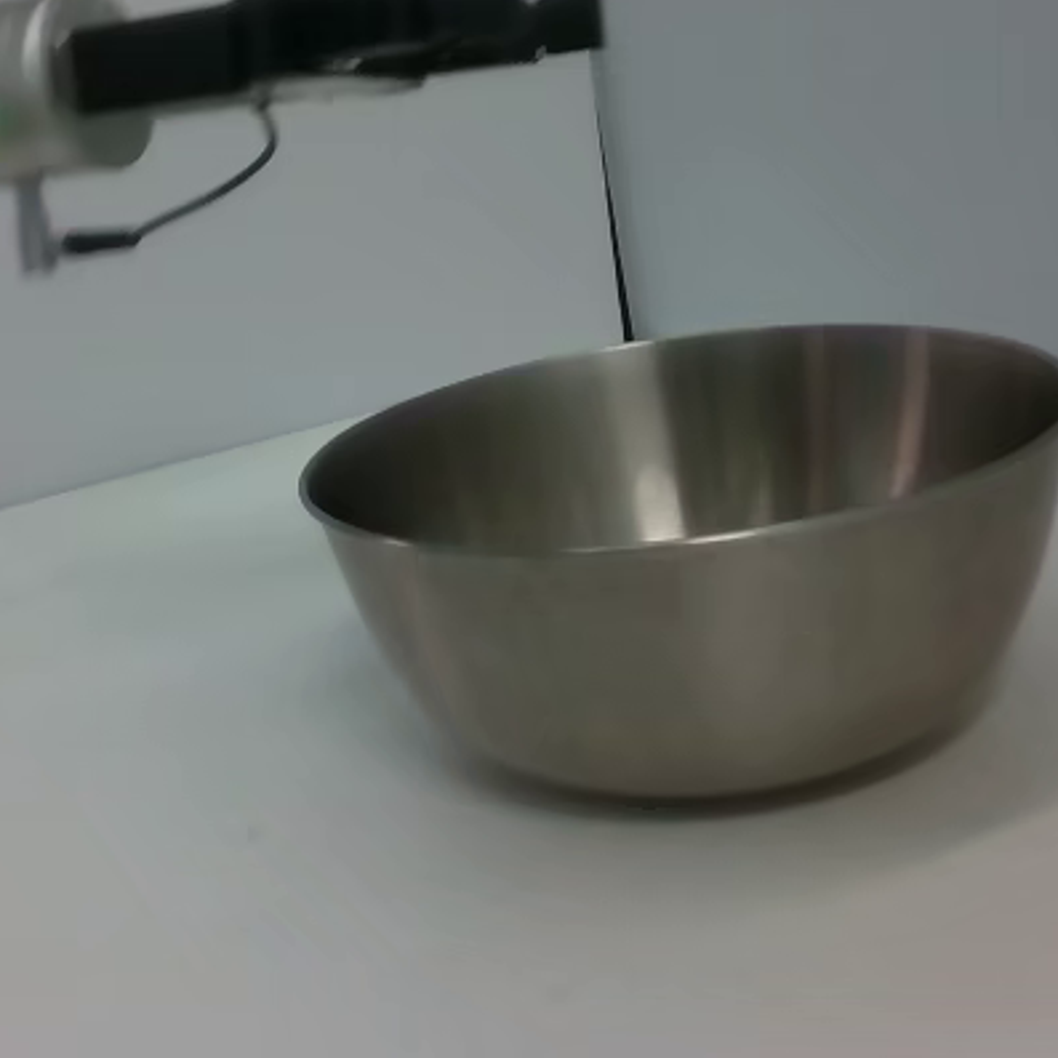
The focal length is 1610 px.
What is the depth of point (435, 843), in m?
0.459
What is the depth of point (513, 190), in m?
0.948
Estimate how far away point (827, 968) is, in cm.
37.4
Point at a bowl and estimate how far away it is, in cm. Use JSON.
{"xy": [707, 550], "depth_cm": 38.9}
